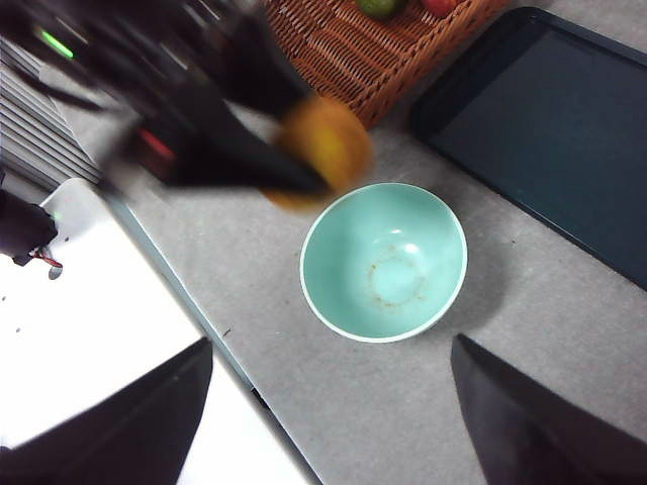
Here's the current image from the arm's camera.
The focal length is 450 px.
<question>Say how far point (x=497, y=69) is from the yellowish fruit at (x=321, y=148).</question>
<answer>279 millimeters</answer>
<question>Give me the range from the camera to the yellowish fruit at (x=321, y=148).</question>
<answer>206 millimeters</answer>
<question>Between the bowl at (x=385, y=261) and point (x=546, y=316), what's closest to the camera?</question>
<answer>point (x=546, y=316)</answer>
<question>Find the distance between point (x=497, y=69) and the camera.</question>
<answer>411 millimeters</answer>
